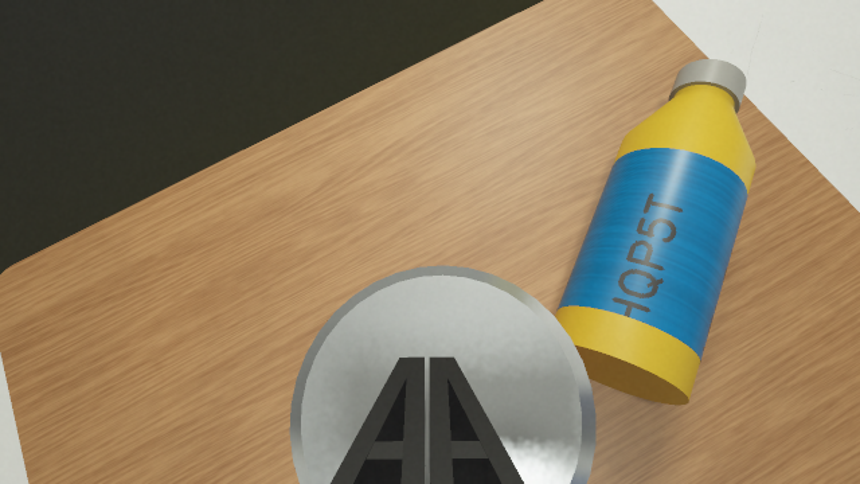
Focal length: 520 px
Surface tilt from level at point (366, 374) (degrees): 0
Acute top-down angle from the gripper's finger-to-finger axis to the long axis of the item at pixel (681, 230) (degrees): 65
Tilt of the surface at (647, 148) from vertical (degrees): 47
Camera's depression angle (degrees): 68
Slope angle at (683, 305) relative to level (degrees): 23
